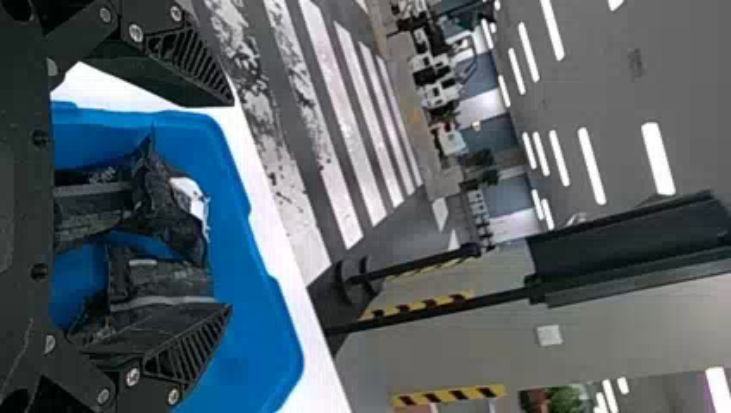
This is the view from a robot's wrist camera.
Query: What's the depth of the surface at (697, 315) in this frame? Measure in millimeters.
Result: 2040
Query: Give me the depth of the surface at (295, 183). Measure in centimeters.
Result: 229.4
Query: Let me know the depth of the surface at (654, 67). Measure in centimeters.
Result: 329.1
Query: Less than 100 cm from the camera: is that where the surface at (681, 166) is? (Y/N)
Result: N
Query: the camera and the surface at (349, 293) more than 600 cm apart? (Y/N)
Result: N
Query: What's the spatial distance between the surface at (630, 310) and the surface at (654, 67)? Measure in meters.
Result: 2.411
